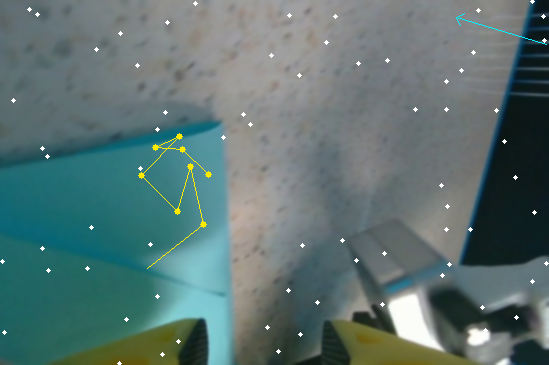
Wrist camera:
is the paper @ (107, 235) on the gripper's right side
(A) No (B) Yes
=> A
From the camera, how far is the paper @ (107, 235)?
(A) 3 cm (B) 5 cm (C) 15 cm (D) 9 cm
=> D
